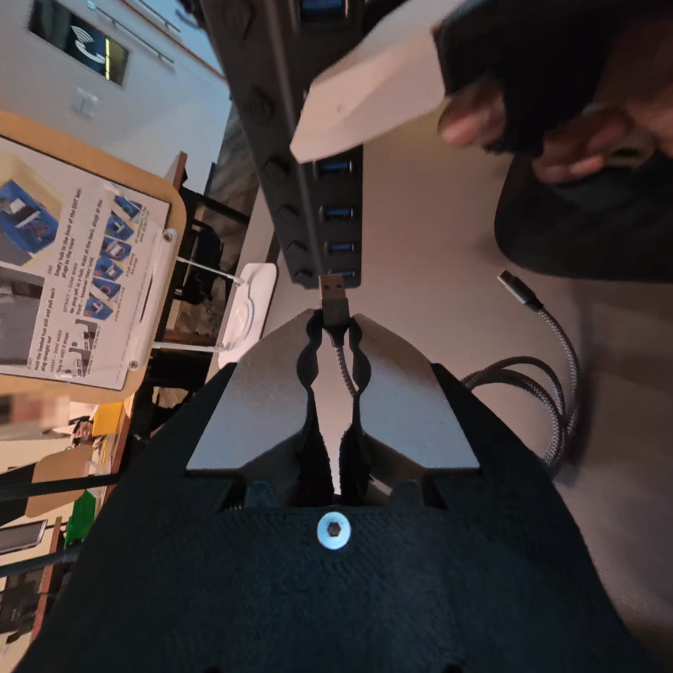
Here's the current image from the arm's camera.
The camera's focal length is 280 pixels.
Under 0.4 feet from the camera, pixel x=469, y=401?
yes
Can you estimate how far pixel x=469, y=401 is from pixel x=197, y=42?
18.3 feet
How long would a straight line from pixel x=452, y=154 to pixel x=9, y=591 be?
12.8 feet
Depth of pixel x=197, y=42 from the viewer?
12.1 feet
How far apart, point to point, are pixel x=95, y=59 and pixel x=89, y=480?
15.0 feet
